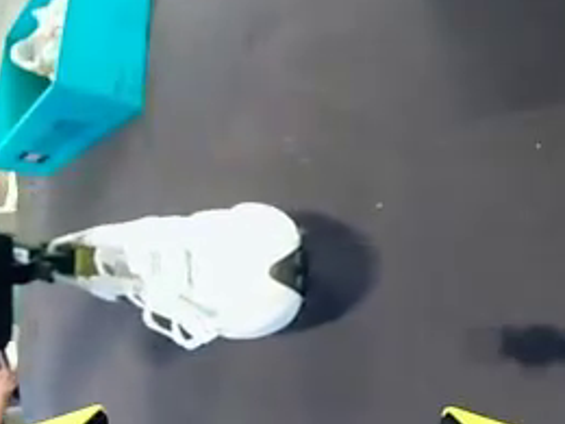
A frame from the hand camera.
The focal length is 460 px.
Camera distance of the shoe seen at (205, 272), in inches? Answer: 12.9
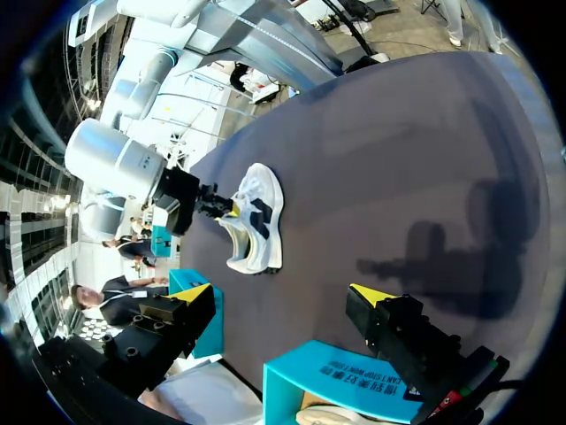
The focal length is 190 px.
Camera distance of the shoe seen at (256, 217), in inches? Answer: 16.9
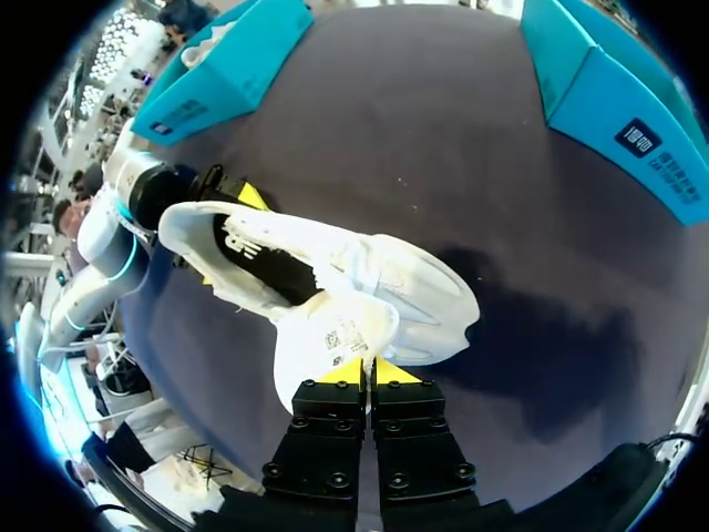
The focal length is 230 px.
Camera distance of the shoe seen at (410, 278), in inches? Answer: 5.7
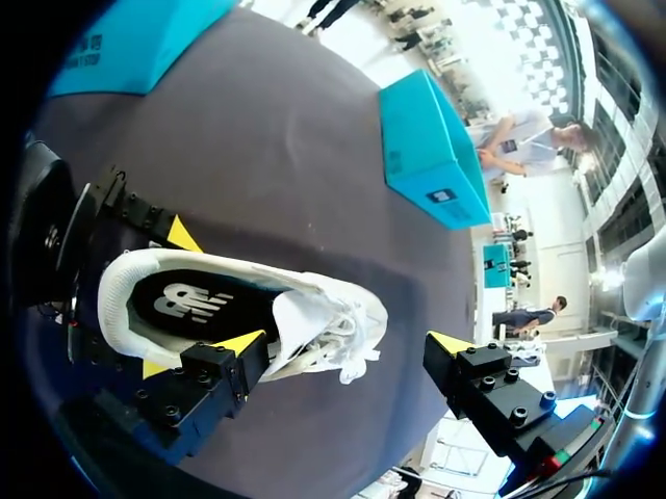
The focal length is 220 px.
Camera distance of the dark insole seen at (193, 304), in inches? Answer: 5.0
